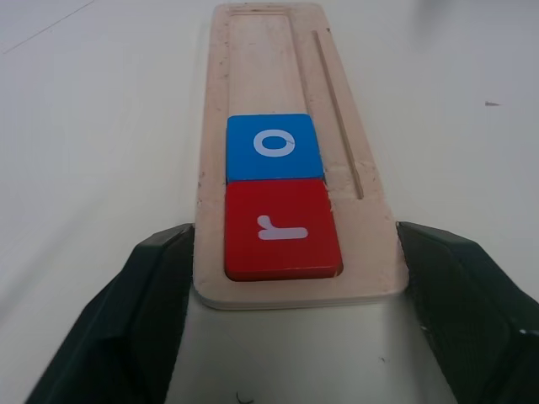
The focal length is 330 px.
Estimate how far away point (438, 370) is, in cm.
8.2
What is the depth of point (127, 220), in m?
0.107
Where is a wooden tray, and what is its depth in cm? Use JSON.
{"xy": [274, 63], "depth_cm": 15.0}
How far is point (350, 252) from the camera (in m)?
0.092
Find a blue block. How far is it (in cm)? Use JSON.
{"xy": [268, 146], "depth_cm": 10.8}
